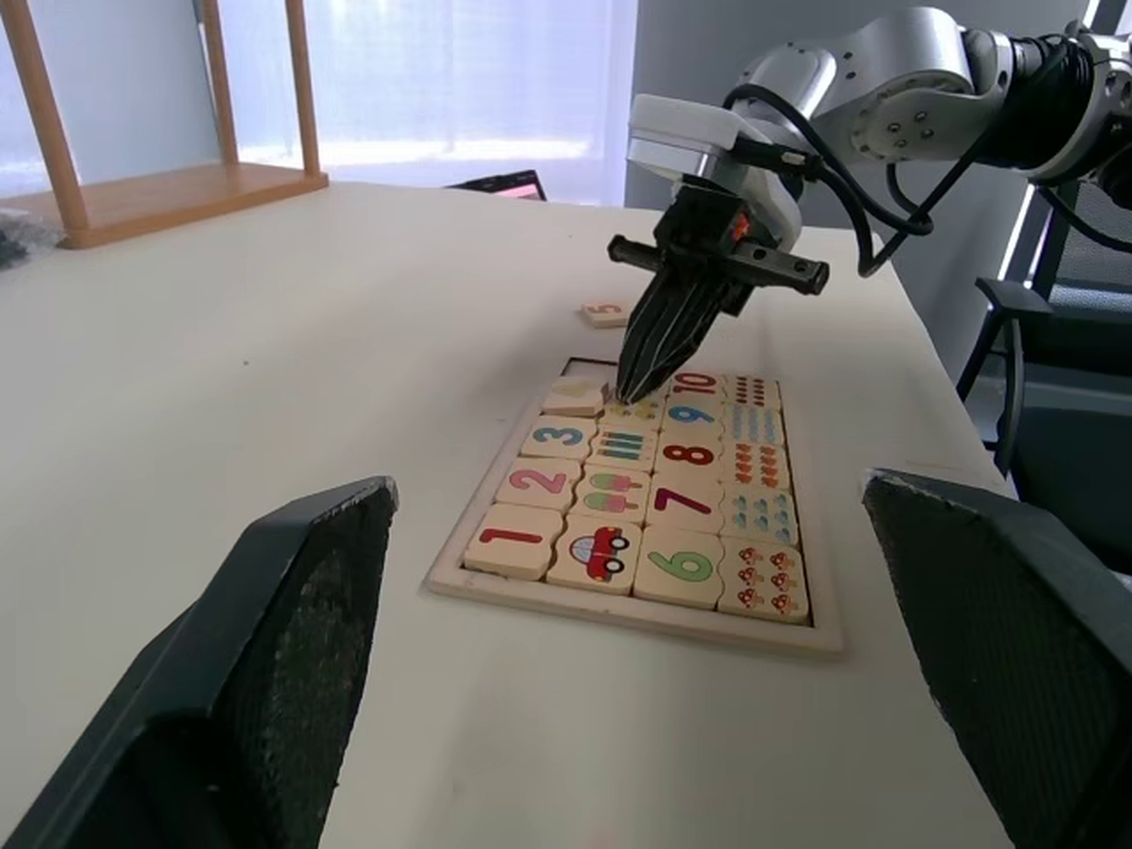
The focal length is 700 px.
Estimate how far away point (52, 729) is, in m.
0.172
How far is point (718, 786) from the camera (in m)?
0.169
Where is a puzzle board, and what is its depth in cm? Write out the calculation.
Location: (658, 513)
Opposite edges: (488, 467), (820, 523)
Apparent size = √((820 - 488)² + (523 - 467)²) = 337 px
True size ≈ 13.1 cm
Distance = focal length · true size / apparent size = 700 · 13.1 / 337 = 27.2 cm
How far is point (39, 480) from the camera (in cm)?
26.5
